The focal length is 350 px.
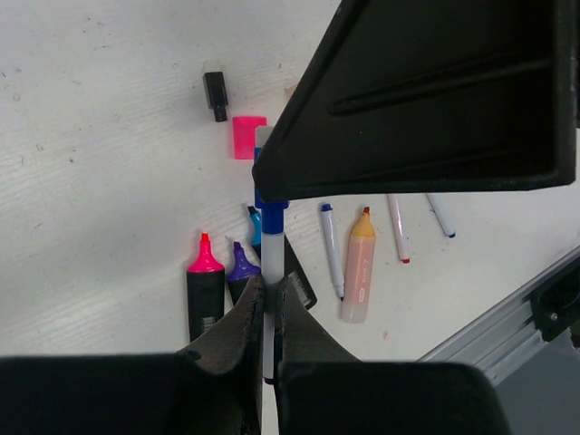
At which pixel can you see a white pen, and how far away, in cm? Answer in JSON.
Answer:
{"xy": [273, 258], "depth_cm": 13.7}

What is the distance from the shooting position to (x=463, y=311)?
1.249 ft

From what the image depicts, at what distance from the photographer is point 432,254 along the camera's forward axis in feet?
1.161

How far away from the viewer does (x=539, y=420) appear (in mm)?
450

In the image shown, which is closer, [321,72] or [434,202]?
[321,72]

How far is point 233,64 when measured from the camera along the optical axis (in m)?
0.259

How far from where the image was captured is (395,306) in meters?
0.342

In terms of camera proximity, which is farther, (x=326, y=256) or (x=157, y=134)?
(x=326, y=256)

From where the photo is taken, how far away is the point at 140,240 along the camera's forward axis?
246mm

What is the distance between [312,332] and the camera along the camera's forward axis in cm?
8.7

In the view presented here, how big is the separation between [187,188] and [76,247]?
81 millimetres

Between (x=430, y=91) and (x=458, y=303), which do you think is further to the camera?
(x=458, y=303)

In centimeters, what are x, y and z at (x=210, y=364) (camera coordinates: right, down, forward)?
(-1.5, 2.6, 6.4)

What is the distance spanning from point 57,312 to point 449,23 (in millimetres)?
267

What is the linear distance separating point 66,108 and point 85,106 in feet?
0.035

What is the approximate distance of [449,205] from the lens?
1.169 feet

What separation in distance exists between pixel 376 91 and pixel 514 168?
3.3 centimetres

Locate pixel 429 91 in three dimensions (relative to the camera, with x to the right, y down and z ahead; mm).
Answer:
(27, -26, 72)

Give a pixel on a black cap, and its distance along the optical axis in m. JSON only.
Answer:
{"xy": [215, 93], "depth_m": 0.246}
